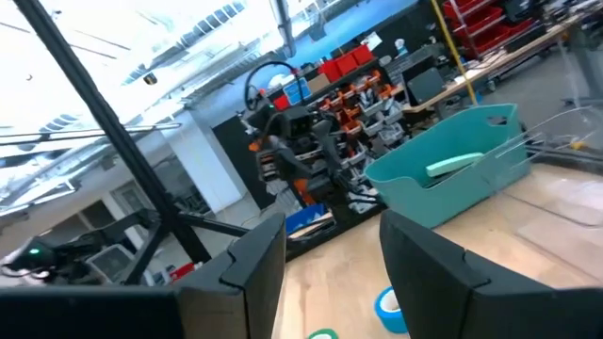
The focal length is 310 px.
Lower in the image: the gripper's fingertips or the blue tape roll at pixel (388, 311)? the blue tape roll at pixel (388, 311)
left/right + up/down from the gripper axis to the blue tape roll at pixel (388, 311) 9.7 cm to the right, 24.5 cm down
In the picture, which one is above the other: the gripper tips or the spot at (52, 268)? the gripper tips
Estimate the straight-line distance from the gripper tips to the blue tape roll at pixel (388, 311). 33.2 cm
